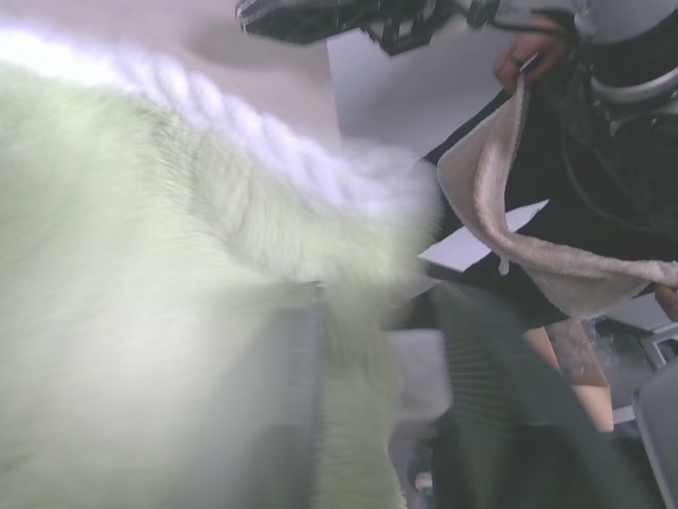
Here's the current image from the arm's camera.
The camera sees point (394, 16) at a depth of twenty centimetres.
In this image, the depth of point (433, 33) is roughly twenty-one centimetres.
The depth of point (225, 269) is eleven centimetres.
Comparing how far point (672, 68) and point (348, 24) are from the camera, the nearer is point (348, 24).
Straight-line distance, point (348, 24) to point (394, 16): three centimetres.
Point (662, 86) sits twenty-five centimetres from the camera.
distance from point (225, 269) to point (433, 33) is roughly eighteen centimetres
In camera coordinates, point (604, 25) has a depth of twenty-four centimetres.
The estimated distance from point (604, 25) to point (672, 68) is five centimetres.
